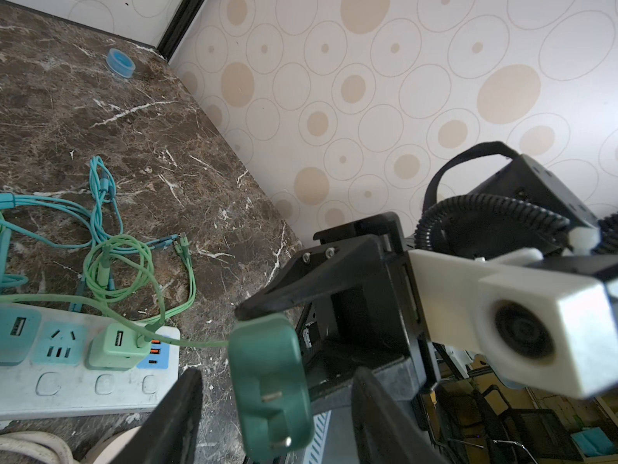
Q: If I pad the canvas so the pale green adapter ends up centred, which side needs no padding, left or right?
A: Right
Q: If the green plug were moved halfway toward the white power strip, would it then be right of the white power strip in the camera's view?
A: Yes
Q: With 12 o'clock as straight ahead, which is closer to the direction of the pale green adapter for a viewer at the camera looking where it looks: 9 o'clock or 3 o'clock?
A: 9 o'clock
Q: If the white power strip and the green plug were towed in a line straight toward the camera, would the green plug be in front?
A: Yes
Q: Seen from behind a backlit sign showing this photo, does the green plug appear to the right or left of the white power strip?
A: Left
Q: If the lens is focused on the green plug, should I tell the photographer to turn the focus farther or nearer to sharpen the pale green adapter?
A: Farther
